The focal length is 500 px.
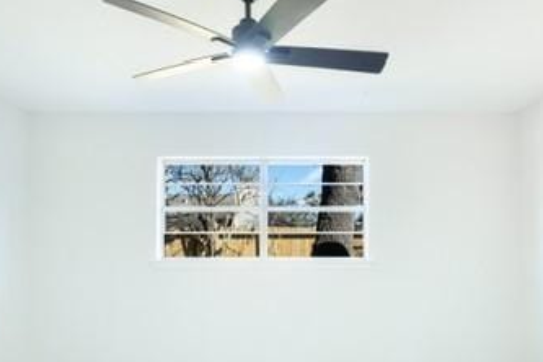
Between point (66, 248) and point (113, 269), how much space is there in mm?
445

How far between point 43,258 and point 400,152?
3194 mm

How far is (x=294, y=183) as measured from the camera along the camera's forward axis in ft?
14.7

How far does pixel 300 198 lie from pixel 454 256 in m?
1.42

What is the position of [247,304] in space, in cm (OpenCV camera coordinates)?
(-20, 106, 418)

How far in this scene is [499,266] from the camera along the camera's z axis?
13.6ft

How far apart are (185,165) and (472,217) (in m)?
2.54

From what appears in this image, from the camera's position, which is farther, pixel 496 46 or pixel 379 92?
pixel 379 92

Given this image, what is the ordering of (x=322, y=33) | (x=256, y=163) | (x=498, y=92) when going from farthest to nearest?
(x=256, y=163) → (x=498, y=92) → (x=322, y=33)

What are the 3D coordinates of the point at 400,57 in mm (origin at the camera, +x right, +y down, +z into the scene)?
(807, -749, 3199)

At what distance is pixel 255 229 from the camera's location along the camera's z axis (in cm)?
440

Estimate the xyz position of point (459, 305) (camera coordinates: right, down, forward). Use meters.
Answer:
(1.60, 1.07, 4.10)

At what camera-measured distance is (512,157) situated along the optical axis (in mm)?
4276

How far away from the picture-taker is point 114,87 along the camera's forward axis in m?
3.81

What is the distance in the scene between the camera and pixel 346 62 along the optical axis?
234 centimetres

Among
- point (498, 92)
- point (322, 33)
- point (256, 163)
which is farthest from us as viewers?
point (256, 163)

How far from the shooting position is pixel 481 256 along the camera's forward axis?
164 inches

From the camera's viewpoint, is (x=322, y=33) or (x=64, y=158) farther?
(x=64, y=158)

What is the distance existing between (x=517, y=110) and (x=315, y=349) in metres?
2.65

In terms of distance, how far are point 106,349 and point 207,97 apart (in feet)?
7.45

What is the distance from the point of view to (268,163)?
176 inches

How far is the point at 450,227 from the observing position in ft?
13.8

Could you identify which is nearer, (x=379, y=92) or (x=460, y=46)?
(x=460, y=46)
